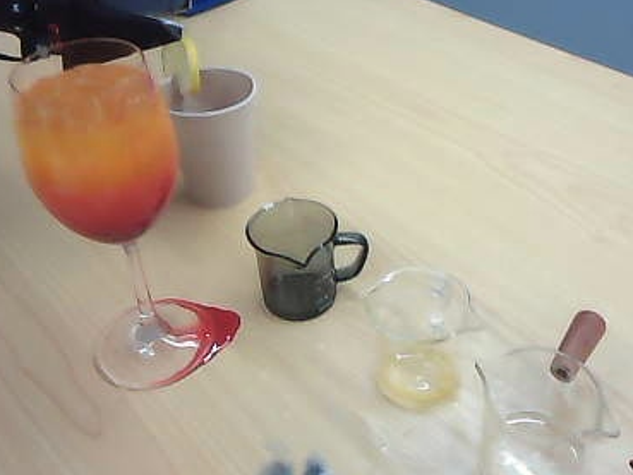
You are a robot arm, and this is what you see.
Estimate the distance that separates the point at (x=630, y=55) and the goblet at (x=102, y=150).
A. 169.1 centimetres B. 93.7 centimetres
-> A
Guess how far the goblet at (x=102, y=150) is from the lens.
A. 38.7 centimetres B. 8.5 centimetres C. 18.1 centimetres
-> A
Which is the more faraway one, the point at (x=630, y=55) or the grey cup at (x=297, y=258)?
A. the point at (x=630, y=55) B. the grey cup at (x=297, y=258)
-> A
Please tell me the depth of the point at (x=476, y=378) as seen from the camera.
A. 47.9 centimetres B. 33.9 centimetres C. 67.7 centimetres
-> A
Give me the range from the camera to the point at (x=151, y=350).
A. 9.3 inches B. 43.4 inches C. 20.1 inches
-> C
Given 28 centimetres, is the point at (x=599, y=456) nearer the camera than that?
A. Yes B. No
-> B
